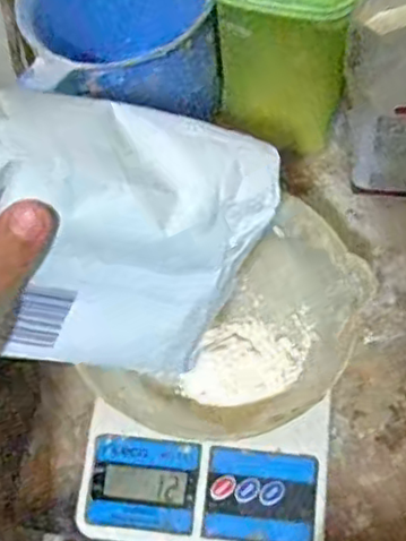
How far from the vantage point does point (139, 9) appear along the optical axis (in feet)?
1.881

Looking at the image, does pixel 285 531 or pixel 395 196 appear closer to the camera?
pixel 285 531

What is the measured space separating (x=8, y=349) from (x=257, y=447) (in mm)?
198

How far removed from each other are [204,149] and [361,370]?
24.5 cm

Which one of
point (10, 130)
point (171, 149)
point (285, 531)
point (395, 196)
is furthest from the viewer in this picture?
point (395, 196)

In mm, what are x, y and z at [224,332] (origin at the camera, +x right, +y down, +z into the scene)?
(14, 40, 478)

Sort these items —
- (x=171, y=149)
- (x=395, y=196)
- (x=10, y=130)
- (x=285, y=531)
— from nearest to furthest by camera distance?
(x=10, y=130) < (x=171, y=149) < (x=285, y=531) < (x=395, y=196)

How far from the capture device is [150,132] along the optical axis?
0.305 m

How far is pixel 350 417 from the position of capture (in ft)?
1.608

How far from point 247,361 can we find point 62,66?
22.9cm

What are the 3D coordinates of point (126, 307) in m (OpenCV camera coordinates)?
(-0.034, 0.016, 0.328)

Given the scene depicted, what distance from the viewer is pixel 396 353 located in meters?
0.506

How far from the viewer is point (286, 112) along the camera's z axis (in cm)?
57.7

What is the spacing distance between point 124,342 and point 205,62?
26.9 cm

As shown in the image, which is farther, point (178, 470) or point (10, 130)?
point (178, 470)

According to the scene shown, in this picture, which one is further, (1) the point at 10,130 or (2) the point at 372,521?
(2) the point at 372,521

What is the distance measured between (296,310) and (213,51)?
199 mm

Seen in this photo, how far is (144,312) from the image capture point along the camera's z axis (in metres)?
0.333

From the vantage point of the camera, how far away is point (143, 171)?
0.300 metres

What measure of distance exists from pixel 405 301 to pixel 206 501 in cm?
20.3

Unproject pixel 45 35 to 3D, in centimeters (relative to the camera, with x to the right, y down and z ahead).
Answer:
(-11.6, -17.3, 55.1)

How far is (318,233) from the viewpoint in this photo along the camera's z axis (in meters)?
0.471

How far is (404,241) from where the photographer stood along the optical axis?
54.6 centimetres
